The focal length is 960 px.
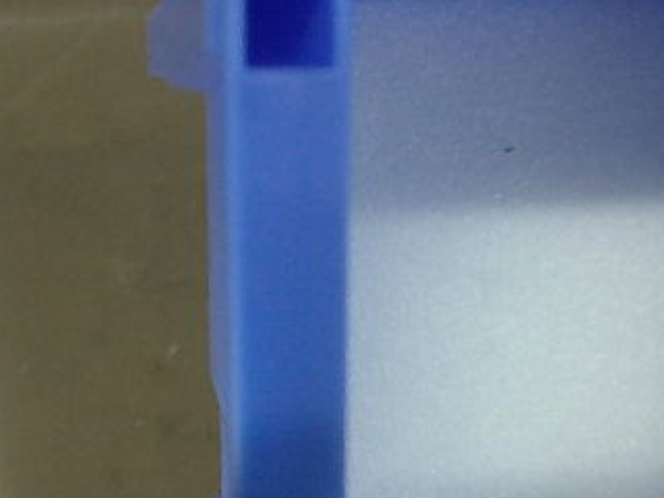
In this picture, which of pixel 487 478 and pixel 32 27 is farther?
pixel 32 27

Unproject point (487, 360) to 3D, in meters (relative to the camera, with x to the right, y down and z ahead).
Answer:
(0.034, 0.025, 0.218)

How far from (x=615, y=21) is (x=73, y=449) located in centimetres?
22.2

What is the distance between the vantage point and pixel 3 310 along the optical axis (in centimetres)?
30.8

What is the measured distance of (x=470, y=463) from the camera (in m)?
0.223

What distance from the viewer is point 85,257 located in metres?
0.308

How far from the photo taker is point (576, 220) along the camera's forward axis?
21.4 cm

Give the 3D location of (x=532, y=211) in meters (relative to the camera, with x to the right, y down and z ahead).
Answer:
(0.043, -0.008, 0.213)

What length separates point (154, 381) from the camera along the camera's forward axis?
32.3 cm

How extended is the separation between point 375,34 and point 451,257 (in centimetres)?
5.0

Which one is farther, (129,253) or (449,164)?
(129,253)

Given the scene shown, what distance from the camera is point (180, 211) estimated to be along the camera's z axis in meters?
0.309

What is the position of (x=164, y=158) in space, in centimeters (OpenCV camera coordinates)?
(-5.4, -2.9, 30.4)

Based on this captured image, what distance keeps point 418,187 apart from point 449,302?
0.027 meters

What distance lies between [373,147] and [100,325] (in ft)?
0.483

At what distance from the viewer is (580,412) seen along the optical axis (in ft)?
0.732

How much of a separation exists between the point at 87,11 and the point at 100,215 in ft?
0.210

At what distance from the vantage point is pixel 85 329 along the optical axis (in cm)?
31.4

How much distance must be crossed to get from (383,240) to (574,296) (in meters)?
0.044

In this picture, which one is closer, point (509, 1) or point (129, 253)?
point (509, 1)

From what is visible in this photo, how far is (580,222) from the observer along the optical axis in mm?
214
